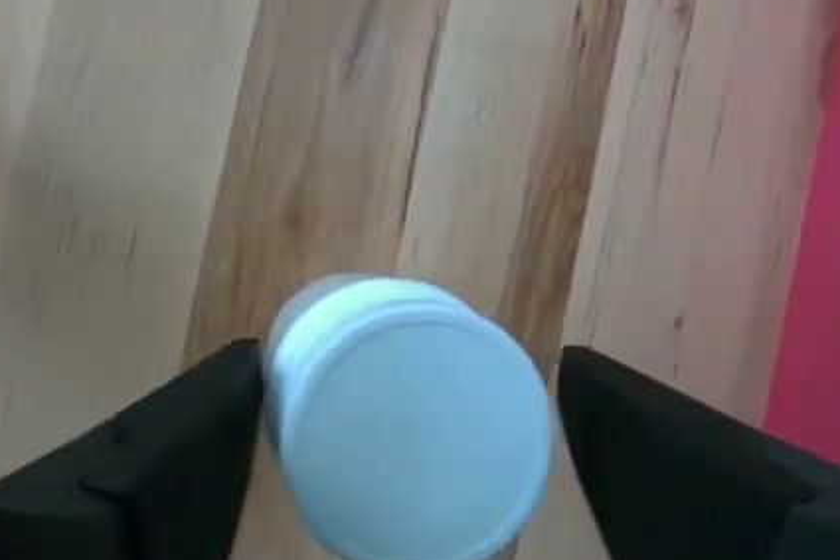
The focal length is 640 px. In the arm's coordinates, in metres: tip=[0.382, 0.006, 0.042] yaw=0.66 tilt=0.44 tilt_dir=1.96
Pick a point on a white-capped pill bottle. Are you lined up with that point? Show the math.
White-capped pill bottle: pixel (406, 424)
Going straight down, the gripper lands at: (421, 378)
Offset right in the image ≈ -0.008 m
Offset up in the image ≈ -0.002 m
Image right, in the arm's axes = (cos(yaw), sin(yaw)) = (cos(0.66), sin(0.66)) = (0.790, 0.613)
Image up, in the arm's axes = (-sin(yaw), cos(yaw)) = (-0.613, 0.790)
Move = offset right * image right + offset up * image up = -0.008 * (0.790, 0.613) + (-0.002) * (-0.613, 0.790) = (-0.005, -0.006) m
Goal = tip + move = (0.382, 0.006) + (-0.005, -0.006) = (0.377, 0.000) m
Distance to move = sqrt((-0.005)^2 + (-0.006)^2) = 0.008 m
Lined up (within 0.02 m)? 0.008 < 0.02, so yes
